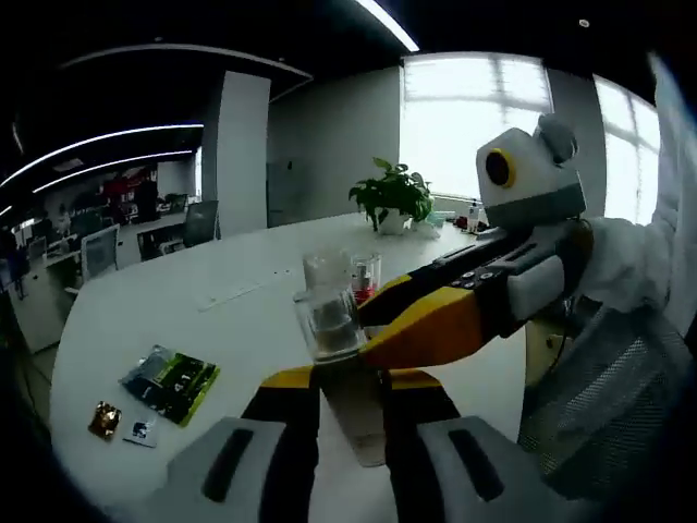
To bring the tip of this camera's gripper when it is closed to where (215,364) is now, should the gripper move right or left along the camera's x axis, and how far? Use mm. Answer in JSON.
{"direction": "left", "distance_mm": 203}

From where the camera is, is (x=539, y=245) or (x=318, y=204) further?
(x=318, y=204)

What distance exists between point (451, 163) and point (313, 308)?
253.5cm

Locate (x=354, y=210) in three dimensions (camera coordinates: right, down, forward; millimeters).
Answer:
(12, -649, 2901)

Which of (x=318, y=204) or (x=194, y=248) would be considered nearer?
(x=194, y=248)

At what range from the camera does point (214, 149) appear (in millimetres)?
2174

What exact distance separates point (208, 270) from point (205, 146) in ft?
9.113

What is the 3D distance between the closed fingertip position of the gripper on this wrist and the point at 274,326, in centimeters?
29.7

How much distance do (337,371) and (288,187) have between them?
3709 mm

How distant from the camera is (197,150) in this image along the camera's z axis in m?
3.925

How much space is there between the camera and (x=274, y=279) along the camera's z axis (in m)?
0.570

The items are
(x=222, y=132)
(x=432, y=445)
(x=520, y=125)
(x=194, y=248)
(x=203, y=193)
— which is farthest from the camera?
(x=203, y=193)

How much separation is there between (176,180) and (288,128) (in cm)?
290.2

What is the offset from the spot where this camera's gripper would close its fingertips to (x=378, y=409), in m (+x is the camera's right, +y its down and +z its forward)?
(0.016, 0.028, -0.021)

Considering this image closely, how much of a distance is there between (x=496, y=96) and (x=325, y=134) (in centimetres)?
226.6

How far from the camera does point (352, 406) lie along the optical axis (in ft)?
0.336

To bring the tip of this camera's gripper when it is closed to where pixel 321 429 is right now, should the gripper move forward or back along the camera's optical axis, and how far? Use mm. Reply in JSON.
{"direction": "forward", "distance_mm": 74}

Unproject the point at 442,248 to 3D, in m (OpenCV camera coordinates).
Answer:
(0.350, -0.050, 0.859)

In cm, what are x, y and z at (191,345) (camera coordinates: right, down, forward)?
(-27.4, 14.2, 29.8)

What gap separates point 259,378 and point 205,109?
3594 mm

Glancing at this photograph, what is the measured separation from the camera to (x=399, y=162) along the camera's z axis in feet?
7.916

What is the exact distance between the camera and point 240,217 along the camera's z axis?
2634 mm

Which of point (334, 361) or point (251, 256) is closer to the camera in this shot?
point (334, 361)

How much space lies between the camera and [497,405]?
204 millimetres

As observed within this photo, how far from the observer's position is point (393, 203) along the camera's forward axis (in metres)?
0.991

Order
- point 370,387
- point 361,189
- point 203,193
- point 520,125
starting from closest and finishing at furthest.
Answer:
point 370,387 < point 361,189 < point 520,125 < point 203,193

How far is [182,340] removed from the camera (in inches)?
12.03
